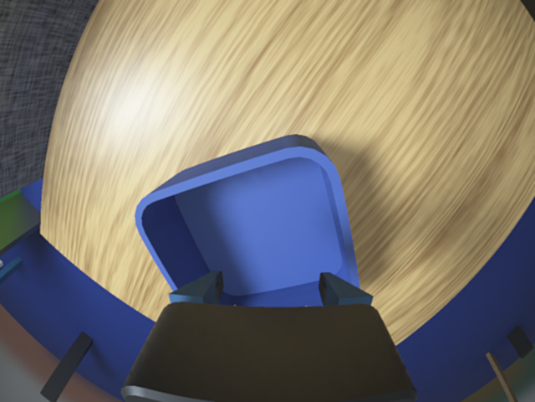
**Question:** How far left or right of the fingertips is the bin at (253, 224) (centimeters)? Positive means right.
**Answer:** -2.1

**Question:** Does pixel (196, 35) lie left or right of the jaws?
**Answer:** left

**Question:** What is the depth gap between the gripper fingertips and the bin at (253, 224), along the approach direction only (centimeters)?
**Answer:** 12.9

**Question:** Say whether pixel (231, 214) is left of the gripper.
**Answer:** Yes

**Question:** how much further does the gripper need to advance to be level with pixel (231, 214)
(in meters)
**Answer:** 0.130

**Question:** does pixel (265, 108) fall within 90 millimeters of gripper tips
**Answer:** No

